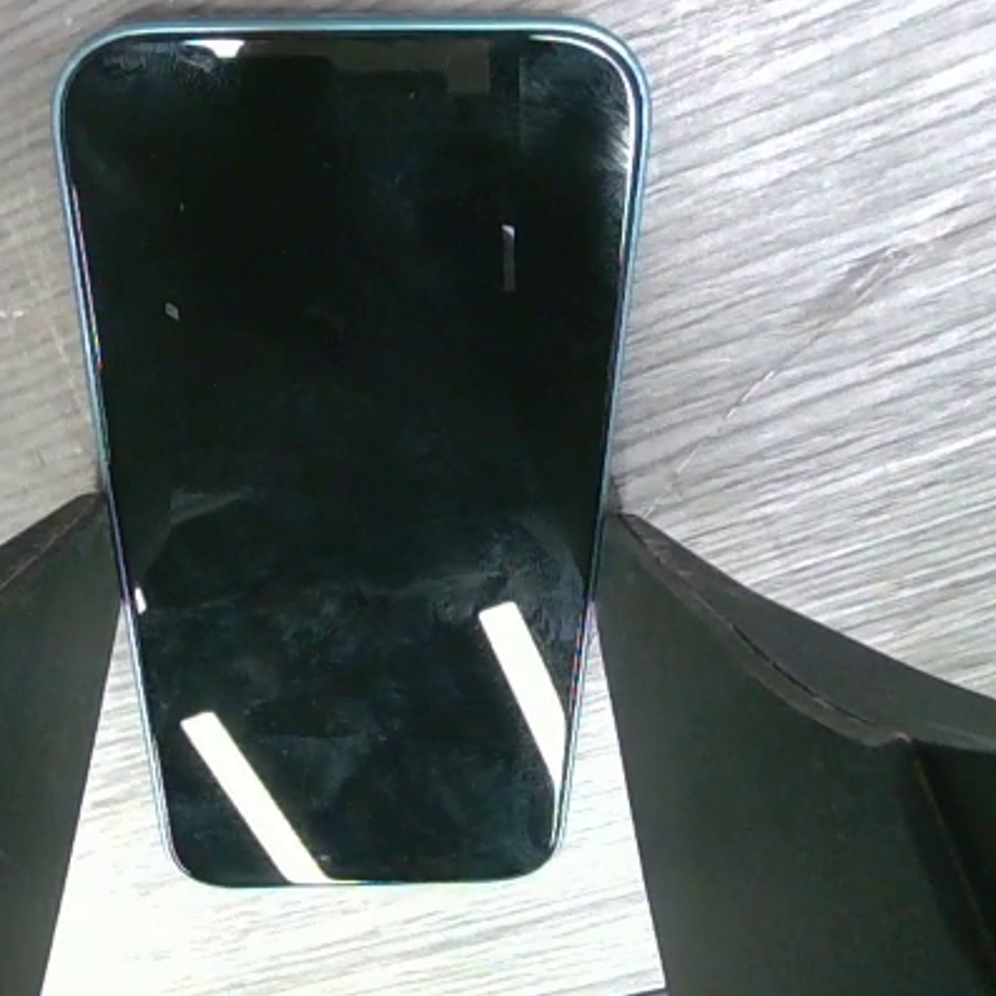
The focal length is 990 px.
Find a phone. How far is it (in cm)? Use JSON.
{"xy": [352, 229], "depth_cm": 12.2}
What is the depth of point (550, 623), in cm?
14.9
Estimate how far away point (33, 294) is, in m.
0.134
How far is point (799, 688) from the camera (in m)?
0.083
